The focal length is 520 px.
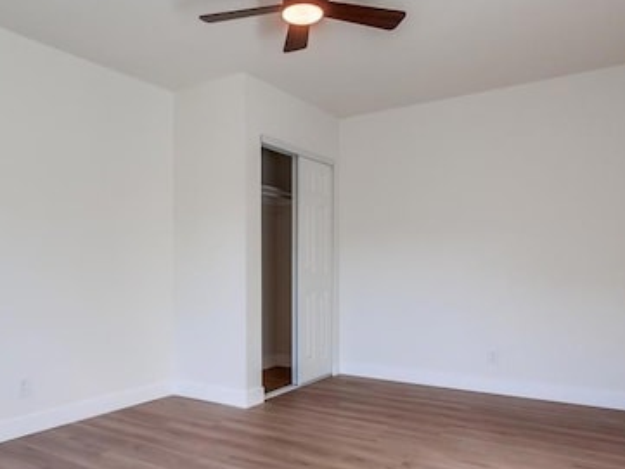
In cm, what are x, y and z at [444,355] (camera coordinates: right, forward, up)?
(118, 493, -113)

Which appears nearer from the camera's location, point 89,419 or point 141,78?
point 89,419

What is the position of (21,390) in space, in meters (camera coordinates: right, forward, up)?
(-1.91, 3.11, -1.02)

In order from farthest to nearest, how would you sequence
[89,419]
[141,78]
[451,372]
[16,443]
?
1. [451,372]
2. [141,78]
3. [89,419]
4. [16,443]

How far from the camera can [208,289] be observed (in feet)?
13.8

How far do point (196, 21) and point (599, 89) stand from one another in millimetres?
3174

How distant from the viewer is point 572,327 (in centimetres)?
448

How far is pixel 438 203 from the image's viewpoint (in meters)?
5.06

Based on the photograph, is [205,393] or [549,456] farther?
[205,393]

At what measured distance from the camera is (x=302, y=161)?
16.3ft

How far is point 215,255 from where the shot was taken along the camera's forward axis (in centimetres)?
417

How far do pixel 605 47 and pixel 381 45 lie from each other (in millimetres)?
1559

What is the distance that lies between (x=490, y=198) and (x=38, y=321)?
12.6ft

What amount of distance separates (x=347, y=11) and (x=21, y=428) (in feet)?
10.4

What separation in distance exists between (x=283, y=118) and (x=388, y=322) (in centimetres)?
221

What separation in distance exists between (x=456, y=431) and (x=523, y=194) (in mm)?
2167

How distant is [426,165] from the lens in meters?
5.13

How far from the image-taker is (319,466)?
283 cm

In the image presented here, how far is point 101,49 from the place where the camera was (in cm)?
354

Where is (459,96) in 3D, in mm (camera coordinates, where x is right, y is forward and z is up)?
(1266, 4970, 1214)

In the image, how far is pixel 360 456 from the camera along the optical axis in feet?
9.90

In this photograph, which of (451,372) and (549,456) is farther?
(451,372)

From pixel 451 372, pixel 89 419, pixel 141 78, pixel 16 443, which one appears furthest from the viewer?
pixel 451 372
